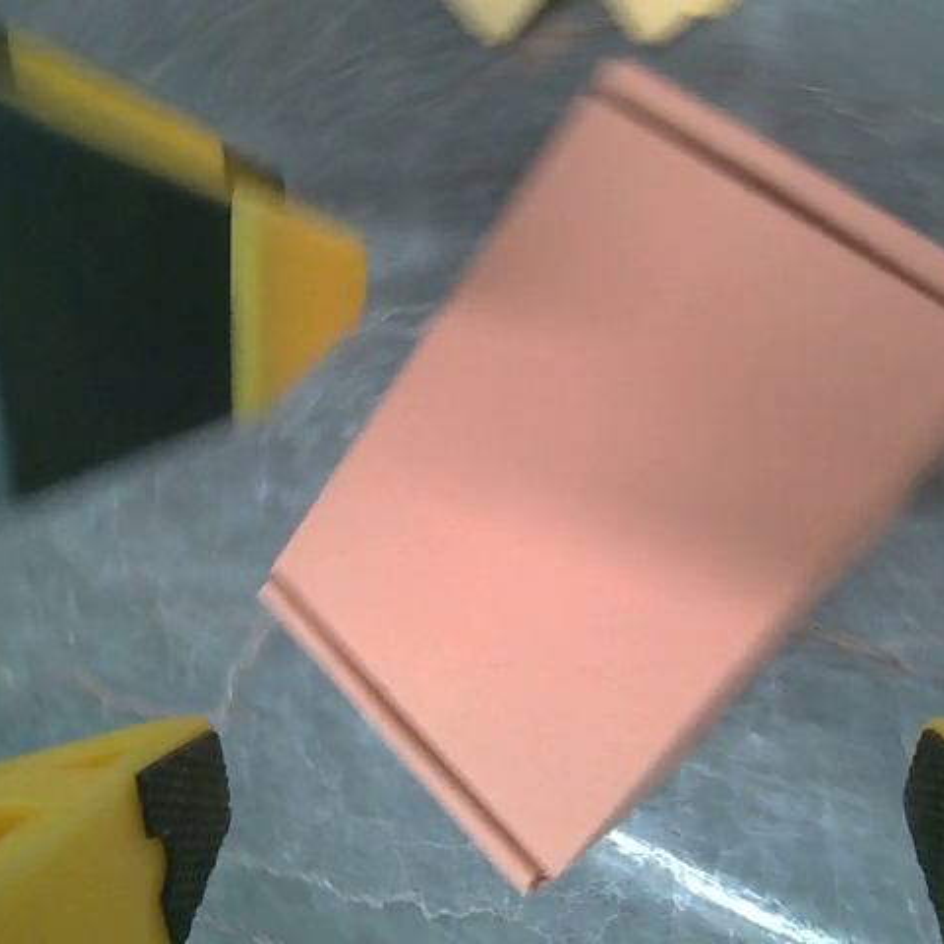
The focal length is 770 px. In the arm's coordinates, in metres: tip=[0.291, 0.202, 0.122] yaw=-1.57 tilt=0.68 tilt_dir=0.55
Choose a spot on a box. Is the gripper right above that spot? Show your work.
Box: pixel (644, 463)
Spot straight below the gripper: (694, 676)
Error right in the image ≈ -0.009 m
Error up in the image ≈ 0.043 m
Image right, in the arm's axes = (cos(yaw), sin(yaw)) = (cos(-1.57), sin(-1.57)) = (0.001, -1.000)
Image up, in the arm's axes = (-sin(yaw), cos(yaw)) = (1.000, 0.001)
Move = error right × image right + error up × image up = -0.009 × (0.001, -1.000) + 0.043 × (1.000, 0.001) = (0.043, 0.009) m
New position = tip + move = (0.291, 0.202) + (0.043, 0.009) = (0.334, 0.211) m
Distance to move = √(0.043² + 0.009²) = 0.044 m
Lined up (within 0.02 m)? 0.044 ≥ 0.02, so no
